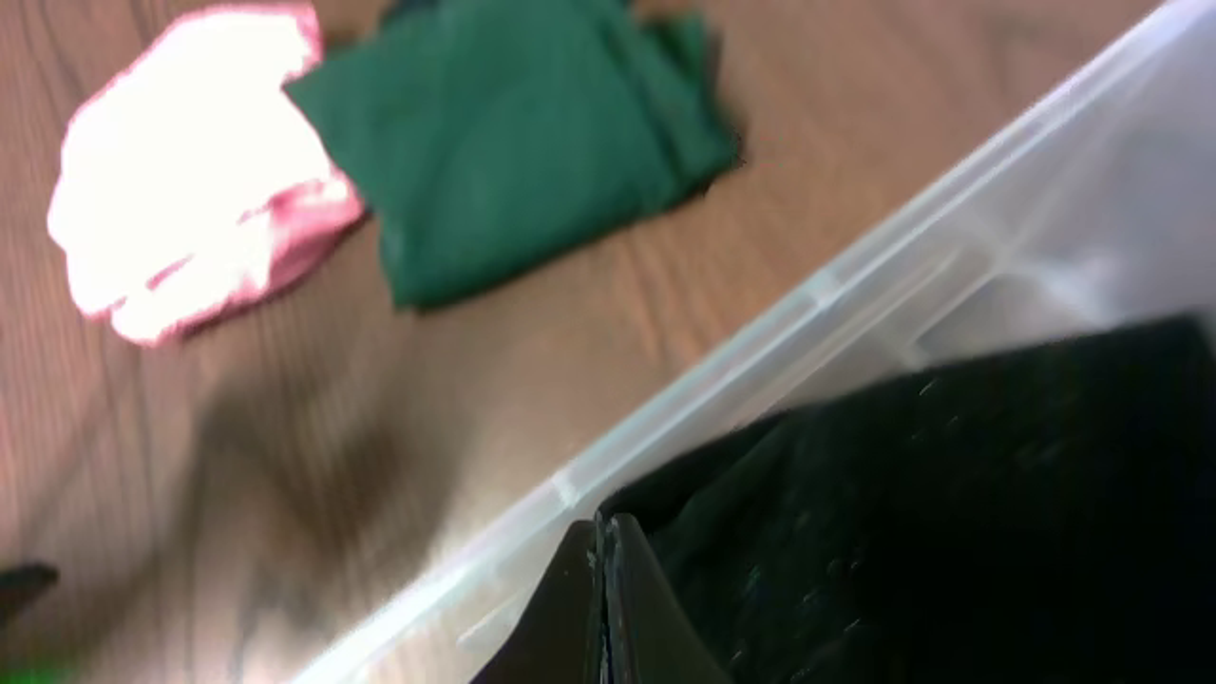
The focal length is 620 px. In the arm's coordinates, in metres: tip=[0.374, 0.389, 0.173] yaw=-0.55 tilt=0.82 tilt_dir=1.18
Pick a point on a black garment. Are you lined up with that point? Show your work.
Black garment: pixel (943, 529)
Where the gripper would land, going straight down: (675, 578)
Error right in the picture ~ 0.092 m
Error up in the picture ~ 0.015 m
Picture right, in the arm's axes = (cos(yaw), sin(yaw)) = (cos(-0.55), sin(-0.55)) = (0.853, -0.523)
Picture up, in the arm's axes = (-sin(yaw), cos(yaw)) = (0.523, 0.853)
Move = error right * picture right + error up * picture up = 0.092 * (0.853, -0.523) + 0.015 * (0.523, 0.853) = (0.086, -0.035) m
Target = tip + move = (0.374, 0.389) + (0.086, -0.035) = (0.460, 0.354) m
Distance to move = sqrt(0.086**2 + (-0.035)**2) = 0.093 m
Lined up (within 0.02 m)? 0.093 >= 0.02, so no
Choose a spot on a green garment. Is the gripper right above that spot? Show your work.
Green garment: pixel (517, 122)
Where the gripper would land, going straight down: (675, 578)
Error right in the picture ~ -0.058 m
Error up in the picture ~ 0.188 m
Picture right, in the arm's axes = (cos(yaw), sin(yaw)) = (cos(-0.55), sin(-0.55)) = (0.853, -0.523)
Picture up, in the arm's axes = (-sin(yaw), cos(yaw)) = (0.523, 0.853)
Move = error right * picture right + error up * picture up = -0.058 * (0.853, -0.523) + 0.188 * (0.523, 0.853) = (0.049, 0.191) m
Target = tip + move = (0.374, 0.389) + (0.049, 0.191) = (0.423, 0.580) m
Distance to move = sqrt(0.049**2 + 0.191**2) = 0.197 m
Lined up (within 0.02 m)? 0.197 >= 0.02, so no
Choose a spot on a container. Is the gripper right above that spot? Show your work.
Container: pixel (1053, 246)
Where the gripper would land, going straight down: (675, 578)
Error right in the picture ~ 0.178 m
Error up in the picture ~ 0.142 m
Picture right, in the arm's axes = (cos(yaw), sin(yaw)) = (cos(-0.55), sin(-0.55)) = (0.853, -0.523)
Picture up, in the arm's axes = (-sin(yaw), cos(yaw)) = (0.523, 0.853)
Move = error right * picture right + error up * picture up = 0.178 * (0.853, -0.523) + 0.142 * (0.523, 0.853) = (0.226, 0.028) m
Target = tip + move = (0.374, 0.389) + (0.226, 0.028) = (0.600, 0.417) m
Distance to move = sqrt(0.226**2 + 0.028**2) = 0.228 m
Lined up (within 0.02 m)? 0.228 >= 0.02, so no
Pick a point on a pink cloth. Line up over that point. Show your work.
Pink cloth: pixel (204, 202)
Where the gripper would land, going straight down: (675, 578)
Error right in the picture ~ -0.228 m
Error up in the picture ~ 0.177 m
Picture right, in the arm's axes = (cos(yaw), sin(yaw)) = (cos(-0.55), sin(-0.55)) = (0.853, -0.523)
Picture up, in the arm's axes = (-sin(yaw), cos(yaw)) = (0.523, 0.853)
Move = error right * picture right + error up * picture up = -0.228 * (0.853, -0.523) + 0.177 * (0.523, 0.853) = (-0.102, 0.270) m
Target = tip + move = (0.374, 0.389) + (-0.102, 0.270) = (0.272, 0.659) m
Distance to move = sqrt((-0.102)**2 + 0.270**2) = 0.289 m
Lined up before moving (within 0.02 m)? 0.289 >= 0.02, so no
